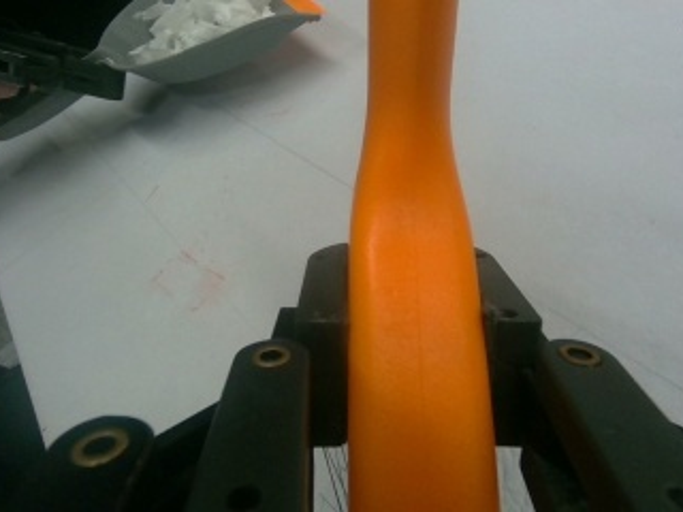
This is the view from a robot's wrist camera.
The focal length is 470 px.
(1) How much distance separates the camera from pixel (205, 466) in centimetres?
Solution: 5.1 cm
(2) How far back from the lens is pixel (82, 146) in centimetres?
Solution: 39.3 cm
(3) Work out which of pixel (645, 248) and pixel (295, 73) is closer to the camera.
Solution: pixel (645, 248)
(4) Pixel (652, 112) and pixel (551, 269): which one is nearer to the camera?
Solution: pixel (551, 269)
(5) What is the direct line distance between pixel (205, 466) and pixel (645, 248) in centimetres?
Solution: 19.8 cm
